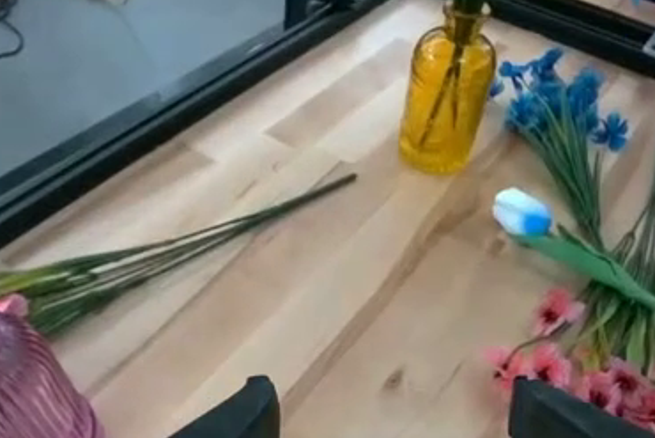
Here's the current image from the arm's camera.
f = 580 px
**Scanning the gripper left-to-right across the camera view, does it line up with the yellow vase before or after crossing where it is now?
[1] before
[2] after**
[2] after

**When listing objects in order starting from the image's right edge, does the yellow vase come before or after the gripper?
[1] before
[2] after**
[1] before

